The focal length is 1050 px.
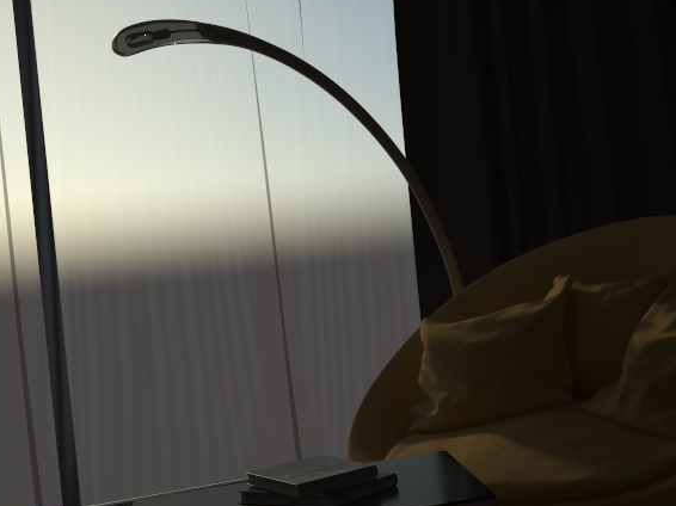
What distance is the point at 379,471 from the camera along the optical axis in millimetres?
2014

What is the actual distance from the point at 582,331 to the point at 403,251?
1990 mm

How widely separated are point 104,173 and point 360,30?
4.41 ft

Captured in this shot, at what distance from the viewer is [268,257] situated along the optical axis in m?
4.94

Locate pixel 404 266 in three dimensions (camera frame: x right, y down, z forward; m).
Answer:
(0.32, 0.07, 5.08)

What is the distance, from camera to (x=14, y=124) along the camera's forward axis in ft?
15.6

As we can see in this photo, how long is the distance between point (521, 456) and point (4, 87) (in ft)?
10.0

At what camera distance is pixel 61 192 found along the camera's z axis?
190 inches

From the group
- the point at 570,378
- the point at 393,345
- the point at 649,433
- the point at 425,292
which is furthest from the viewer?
the point at 393,345

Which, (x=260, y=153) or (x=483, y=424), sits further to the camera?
(x=260, y=153)

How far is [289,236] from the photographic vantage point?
16.4ft

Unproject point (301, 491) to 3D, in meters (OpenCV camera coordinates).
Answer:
(-0.06, 0.39, 1.78)

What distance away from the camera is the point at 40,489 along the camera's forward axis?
4749mm

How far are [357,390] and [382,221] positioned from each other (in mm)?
805

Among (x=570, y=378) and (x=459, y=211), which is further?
(x=459, y=211)

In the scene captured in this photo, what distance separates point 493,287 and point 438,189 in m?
1.15

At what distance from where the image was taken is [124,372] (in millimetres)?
4805

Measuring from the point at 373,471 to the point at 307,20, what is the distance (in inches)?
138

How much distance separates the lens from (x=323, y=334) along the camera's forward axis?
16.4ft

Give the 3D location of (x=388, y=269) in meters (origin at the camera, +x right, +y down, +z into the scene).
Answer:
(0.24, 0.08, 5.02)

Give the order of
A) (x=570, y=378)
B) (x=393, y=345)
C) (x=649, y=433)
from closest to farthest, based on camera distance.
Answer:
(x=649, y=433) → (x=570, y=378) → (x=393, y=345)

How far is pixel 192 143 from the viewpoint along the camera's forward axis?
4.89 m

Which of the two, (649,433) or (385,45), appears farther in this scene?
(385,45)
